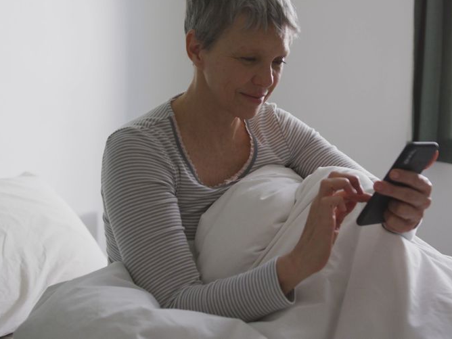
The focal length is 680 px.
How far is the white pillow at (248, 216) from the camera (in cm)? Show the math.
Edges: (296, 174), (201, 278)
Physical size ≈ 25.6 cm
Size in the image = √((296 - 201)² + (278 - 174)²) = 141 px
Depth = focal length · physical size / size in the image = 680 · 25.6 / 141 = 123.5 cm
